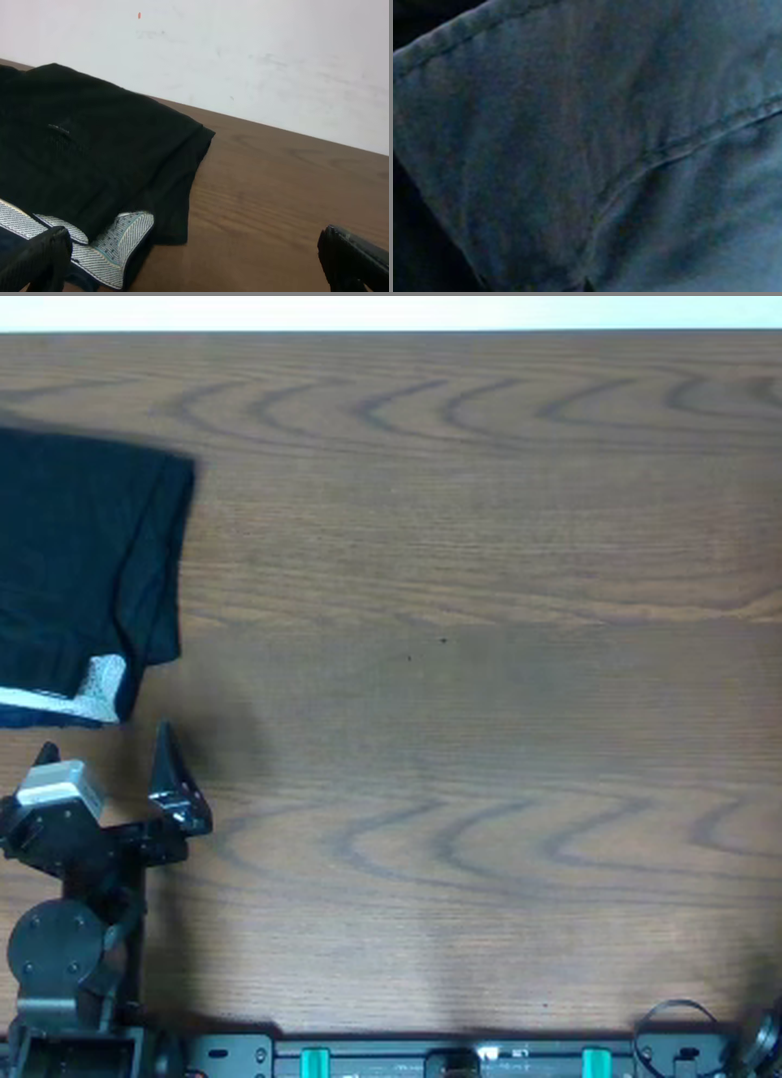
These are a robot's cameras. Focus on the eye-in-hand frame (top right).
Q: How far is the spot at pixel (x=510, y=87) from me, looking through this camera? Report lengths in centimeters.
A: 9.4 cm
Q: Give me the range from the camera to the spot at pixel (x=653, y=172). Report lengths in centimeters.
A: 11.0 cm
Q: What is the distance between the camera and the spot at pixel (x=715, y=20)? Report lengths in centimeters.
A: 11.0 cm
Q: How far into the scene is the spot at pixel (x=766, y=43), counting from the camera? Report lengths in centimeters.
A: 11.5 cm
